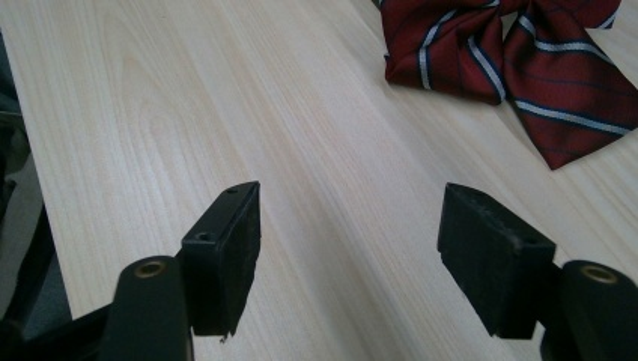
The range from the camera to the spot at <407, 232> is 0.167 meters.
Looking through the camera, the spot at <232, 203> is about 0.087 meters away.
The straight-line distance between the spot at <143, 241> and the spot at <407, 232> is 0.137 meters.
Measured from the camera, the spot at <334, 140> is 0.185 meters away.
Of the spot at <483, 109> and the spot at <118, 303>, nearest the camera position is the spot at <118, 303>.
The camera is separated from the spot at <143, 241> by 0.170 meters.
From the viewpoint of this photo, the spot at <574, 65> is 0.174 meters away.
